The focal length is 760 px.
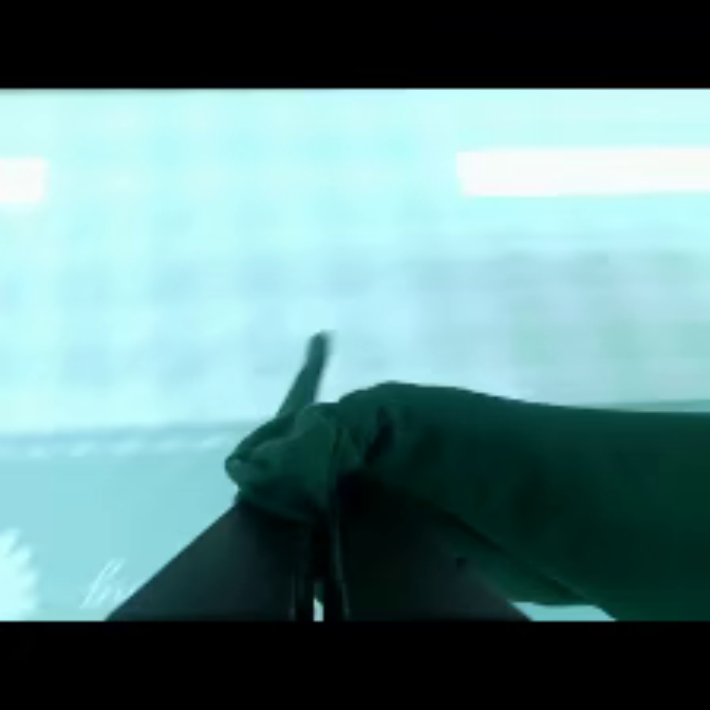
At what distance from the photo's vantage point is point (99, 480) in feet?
1.963

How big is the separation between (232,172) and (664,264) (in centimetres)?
41.4

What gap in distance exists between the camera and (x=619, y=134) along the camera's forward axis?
772 millimetres

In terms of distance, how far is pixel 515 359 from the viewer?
2.169 feet

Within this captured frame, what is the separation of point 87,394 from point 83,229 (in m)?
0.162

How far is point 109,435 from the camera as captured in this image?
24.16 inches

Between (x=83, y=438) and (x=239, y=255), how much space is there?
0.694 feet

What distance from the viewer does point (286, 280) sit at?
68.2 cm

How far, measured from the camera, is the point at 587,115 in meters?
0.779

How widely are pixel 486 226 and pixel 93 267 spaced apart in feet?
1.188

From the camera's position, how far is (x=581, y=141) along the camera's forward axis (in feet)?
2.513

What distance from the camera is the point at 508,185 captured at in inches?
29.05

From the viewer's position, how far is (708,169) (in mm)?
760

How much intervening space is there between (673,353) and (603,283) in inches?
3.43

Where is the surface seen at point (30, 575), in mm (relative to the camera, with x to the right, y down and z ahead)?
(-224, 155, 567)

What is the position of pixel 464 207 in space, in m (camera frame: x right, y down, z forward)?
(0.127, -0.152, 0.724)

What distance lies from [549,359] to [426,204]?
0.189 metres

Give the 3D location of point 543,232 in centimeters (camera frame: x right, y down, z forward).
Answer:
(20.0, -12.7, 71.8)
